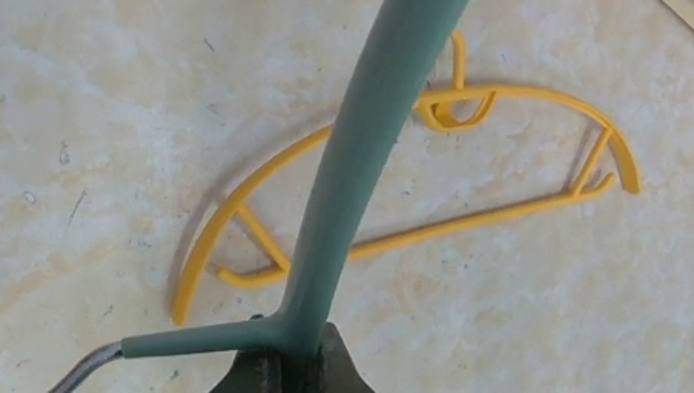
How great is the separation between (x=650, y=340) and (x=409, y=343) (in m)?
0.29

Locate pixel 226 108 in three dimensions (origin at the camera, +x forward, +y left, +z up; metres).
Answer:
(0.350, 0.064, 0.046)

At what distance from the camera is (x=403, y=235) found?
0.43 m

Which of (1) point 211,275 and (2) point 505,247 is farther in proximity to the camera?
(2) point 505,247

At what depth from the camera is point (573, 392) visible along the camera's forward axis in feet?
1.84

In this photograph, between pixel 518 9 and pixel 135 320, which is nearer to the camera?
pixel 135 320

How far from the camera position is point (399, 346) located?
443mm

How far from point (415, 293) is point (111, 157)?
0.22 m

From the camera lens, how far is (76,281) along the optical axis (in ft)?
1.03

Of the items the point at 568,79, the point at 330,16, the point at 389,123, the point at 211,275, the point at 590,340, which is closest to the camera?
the point at 389,123

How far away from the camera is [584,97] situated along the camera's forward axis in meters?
0.51

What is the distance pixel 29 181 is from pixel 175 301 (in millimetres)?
94

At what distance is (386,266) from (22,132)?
0.23 metres

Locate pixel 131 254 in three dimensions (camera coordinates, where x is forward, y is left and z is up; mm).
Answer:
(329, 110, -29)

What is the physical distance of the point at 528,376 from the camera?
1.721 feet

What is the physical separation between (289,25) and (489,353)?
0.923 feet

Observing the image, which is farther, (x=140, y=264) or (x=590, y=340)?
(x=590, y=340)

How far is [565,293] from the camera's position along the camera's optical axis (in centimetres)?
53.5

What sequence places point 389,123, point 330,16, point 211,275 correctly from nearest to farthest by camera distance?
point 389,123
point 211,275
point 330,16

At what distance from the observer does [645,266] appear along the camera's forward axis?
59.2cm

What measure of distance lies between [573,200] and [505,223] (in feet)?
0.21

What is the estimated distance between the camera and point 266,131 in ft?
1.20

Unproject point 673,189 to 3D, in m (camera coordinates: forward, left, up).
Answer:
(0.599, -0.283, 0.005)
